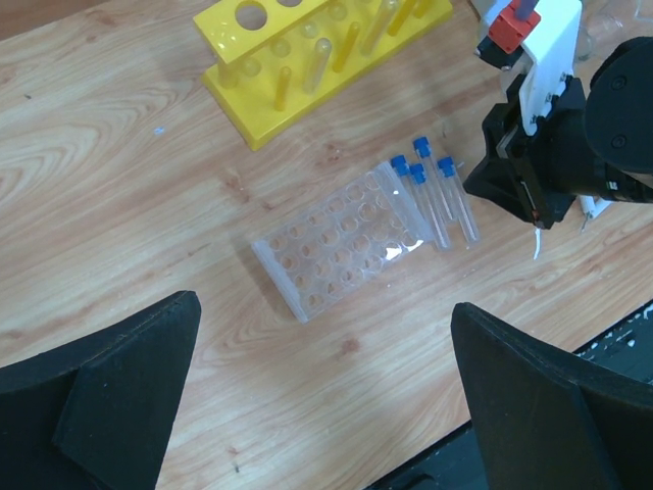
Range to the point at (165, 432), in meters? 0.122
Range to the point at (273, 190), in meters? 0.385
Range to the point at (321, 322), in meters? 0.384
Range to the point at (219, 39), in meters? 0.295
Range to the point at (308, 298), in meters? 0.368
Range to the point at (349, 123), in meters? 0.402
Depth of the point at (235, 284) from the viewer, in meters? 0.374
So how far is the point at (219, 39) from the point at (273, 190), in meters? 0.130
